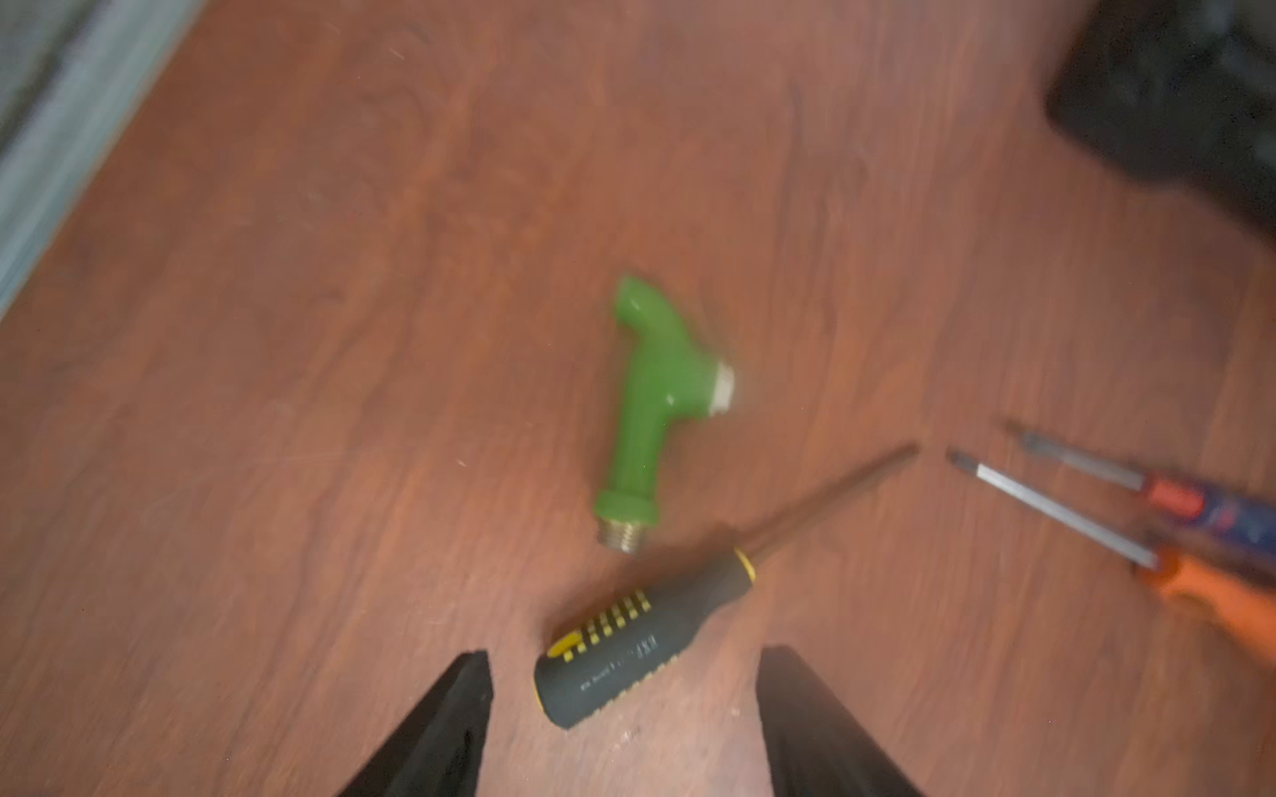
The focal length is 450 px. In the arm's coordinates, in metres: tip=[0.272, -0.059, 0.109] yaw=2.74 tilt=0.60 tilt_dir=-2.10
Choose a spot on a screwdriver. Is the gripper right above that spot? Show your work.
Screwdriver: pixel (635, 637)
Going straight down, the gripper lands at: (611, 561)
Error right in the image: about 0.008 m
Error up in the image: about -0.022 m
Image right, in the arm's axes = (cos(yaw), sin(yaw)) = (cos(2.74), sin(2.74)) = (-0.920, 0.391)
Image up, in the arm's axes = (-sin(yaw), cos(yaw)) = (-0.391, -0.920)
Move = error right * image right + error up * image up = 0.008 * (-0.920, 0.391) + (-0.022) * (-0.391, -0.920) = (0.001, 0.023) m
New position = tip + move = (0.272, -0.059) + (0.001, 0.023) = (0.273, -0.036) m
Length of the move = sqrt(0.001^2 + 0.023^2) = 0.023 m
Lined up (within 0.02 m)? 0.023 >= 0.02, so no
